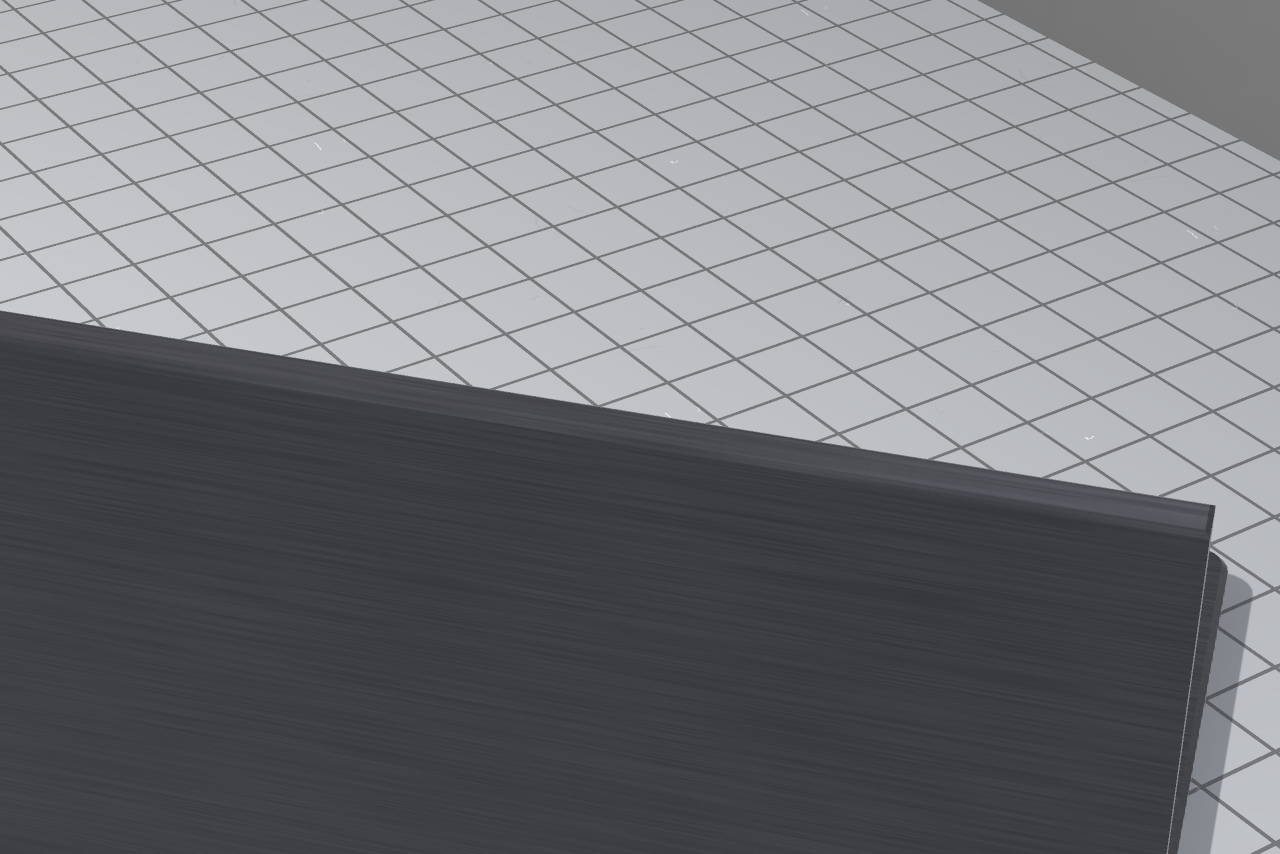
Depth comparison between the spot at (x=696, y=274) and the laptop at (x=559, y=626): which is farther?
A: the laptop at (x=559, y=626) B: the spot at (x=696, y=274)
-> B
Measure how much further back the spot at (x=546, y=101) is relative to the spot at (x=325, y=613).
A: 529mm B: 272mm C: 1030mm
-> A
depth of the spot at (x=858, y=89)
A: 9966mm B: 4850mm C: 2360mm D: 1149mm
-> D
